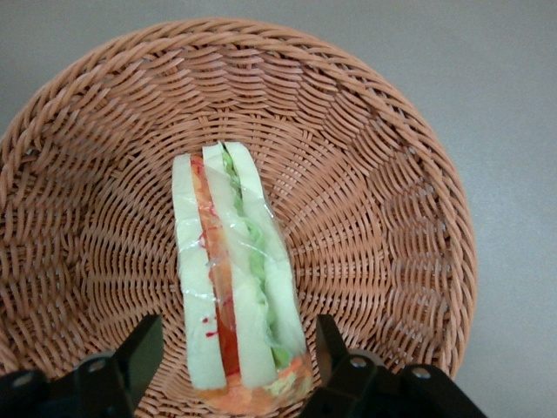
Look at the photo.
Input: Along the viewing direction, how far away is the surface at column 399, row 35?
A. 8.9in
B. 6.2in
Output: A. 8.9in
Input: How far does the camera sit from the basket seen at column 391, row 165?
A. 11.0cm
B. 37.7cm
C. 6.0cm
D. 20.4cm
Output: D. 20.4cm
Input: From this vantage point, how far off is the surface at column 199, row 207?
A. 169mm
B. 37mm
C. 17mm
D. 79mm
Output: A. 169mm
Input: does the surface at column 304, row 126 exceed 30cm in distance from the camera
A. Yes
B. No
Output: B. No
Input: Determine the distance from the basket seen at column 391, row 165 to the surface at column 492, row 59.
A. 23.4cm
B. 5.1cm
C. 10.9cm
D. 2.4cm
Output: C. 10.9cm
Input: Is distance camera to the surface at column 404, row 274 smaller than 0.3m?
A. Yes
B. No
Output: A. Yes
